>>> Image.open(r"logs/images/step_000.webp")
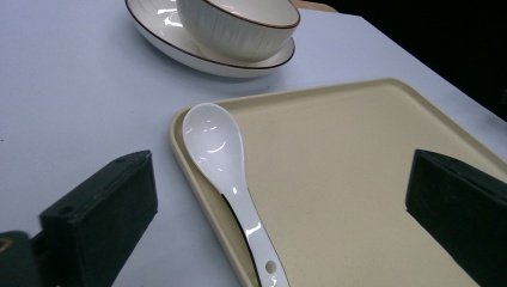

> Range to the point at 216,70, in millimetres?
224 mm
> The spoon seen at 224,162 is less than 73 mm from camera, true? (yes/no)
no
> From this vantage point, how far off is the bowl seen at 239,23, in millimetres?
196 mm
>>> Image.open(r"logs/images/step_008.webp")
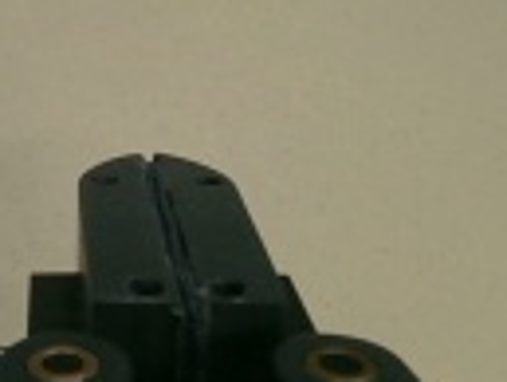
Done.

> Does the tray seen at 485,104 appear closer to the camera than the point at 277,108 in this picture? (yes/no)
no
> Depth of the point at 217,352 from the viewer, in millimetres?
79 mm
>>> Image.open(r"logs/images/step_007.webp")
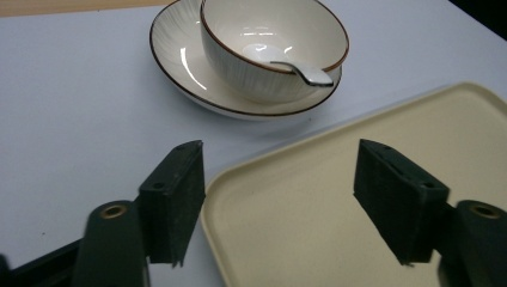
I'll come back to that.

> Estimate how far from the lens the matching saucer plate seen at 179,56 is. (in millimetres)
244 mm
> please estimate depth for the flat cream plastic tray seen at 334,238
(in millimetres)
180 mm
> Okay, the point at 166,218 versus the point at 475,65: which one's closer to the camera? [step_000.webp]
the point at 166,218
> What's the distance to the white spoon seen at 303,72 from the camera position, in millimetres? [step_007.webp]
155 mm
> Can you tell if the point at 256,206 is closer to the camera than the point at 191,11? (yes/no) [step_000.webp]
yes
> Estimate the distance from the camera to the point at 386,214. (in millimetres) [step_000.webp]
206 mm
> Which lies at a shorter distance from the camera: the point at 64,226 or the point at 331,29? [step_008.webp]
the point at 64,226
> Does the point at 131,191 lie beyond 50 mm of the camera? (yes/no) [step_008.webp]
yes
